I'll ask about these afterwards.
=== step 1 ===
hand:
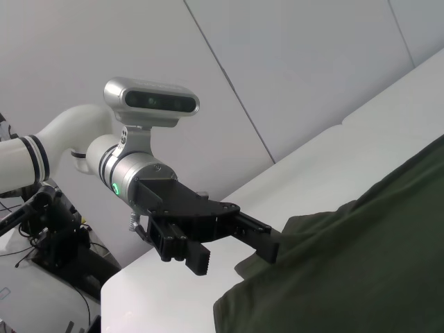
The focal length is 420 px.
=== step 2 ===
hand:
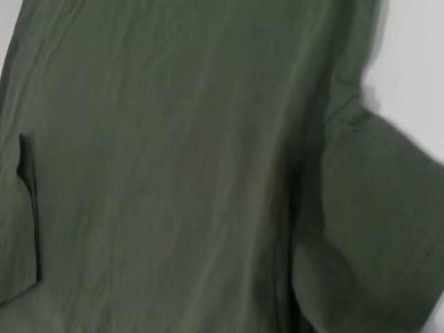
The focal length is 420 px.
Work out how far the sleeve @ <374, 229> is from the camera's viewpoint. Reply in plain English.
215 mm.

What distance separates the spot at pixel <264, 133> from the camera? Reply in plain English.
Roughly 274 mm from the viewpoint.

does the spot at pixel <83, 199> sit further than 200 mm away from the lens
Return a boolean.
True

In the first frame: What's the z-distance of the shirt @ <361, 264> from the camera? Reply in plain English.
Its depth is about 476 mm.

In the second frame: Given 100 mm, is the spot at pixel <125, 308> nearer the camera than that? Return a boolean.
False

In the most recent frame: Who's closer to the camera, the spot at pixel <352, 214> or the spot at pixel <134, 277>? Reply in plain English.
The spot at pixel <352, 214> is nearer.

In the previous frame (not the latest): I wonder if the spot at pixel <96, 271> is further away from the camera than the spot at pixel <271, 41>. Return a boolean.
True

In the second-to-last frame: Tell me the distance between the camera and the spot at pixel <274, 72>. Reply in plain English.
Maybe 853 mm.

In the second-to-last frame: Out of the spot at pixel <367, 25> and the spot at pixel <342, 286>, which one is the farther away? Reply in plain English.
My answer is the spot at pixel <367, 25>.

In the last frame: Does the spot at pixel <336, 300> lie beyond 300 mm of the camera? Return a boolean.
False

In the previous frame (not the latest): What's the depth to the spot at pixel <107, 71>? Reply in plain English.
Its depth is about 769 mm.

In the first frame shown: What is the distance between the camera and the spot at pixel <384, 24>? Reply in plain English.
Around 883 mm.

